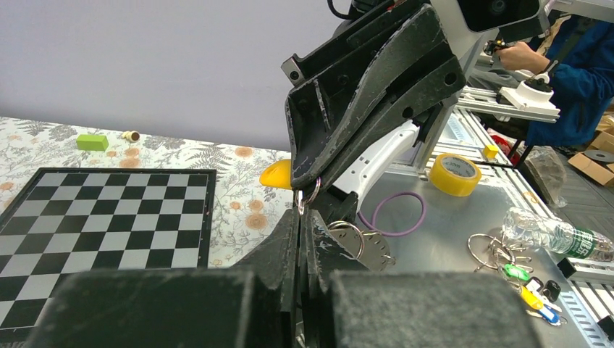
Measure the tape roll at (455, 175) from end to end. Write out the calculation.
True span ≈ 10.1 cm
Edges: (433, 164), (475, 185)
Span in pixels = √((475 − 433)² + (185 − 164)²) = 47 px
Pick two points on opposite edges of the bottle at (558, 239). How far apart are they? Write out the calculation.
True span ≈ 6.2 cm
Edges: (556, 252), (562, 221)
Span in pixels = √((562 − 556)² + (252 − 221)²) = 32 px
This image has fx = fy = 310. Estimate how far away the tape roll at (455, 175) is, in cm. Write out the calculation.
Depth = focal length × true span ÷ span in pixels = 310 × 10.1 ÷ 47 = 66.6 cm
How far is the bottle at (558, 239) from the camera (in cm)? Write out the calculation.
Depth = focal length × true span ÷ span in pixels = 310 × 6.2 ÷ 32 = 60.1 cm
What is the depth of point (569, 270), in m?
0.565
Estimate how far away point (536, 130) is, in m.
1.267
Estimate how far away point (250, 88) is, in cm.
68.4
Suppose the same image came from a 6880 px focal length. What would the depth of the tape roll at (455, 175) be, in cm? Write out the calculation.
Depth = focal length × true span ÷ span in pixels = 6880 × 10.1 ÷ 47 = 1478.5 cm
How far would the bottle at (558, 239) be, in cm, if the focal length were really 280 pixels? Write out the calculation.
Depth = focal length × true span ÷ span in pixels = 280 × 6.2 ÷ 32 = 54.2 cm
